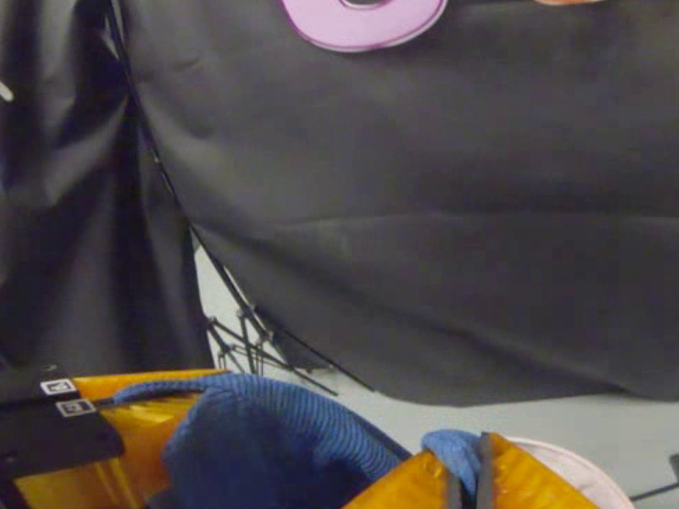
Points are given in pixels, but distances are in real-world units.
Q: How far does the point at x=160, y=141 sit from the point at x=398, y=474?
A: 881 mm
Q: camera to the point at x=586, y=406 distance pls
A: 874 mm
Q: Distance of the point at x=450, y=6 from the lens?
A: 482 mm
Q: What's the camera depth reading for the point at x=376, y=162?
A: 673 mm
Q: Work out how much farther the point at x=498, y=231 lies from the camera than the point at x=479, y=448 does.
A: 525 mm
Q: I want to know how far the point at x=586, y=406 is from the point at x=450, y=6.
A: 983 mm
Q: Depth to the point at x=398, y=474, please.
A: 112 mm
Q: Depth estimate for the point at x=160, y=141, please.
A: 832 mm
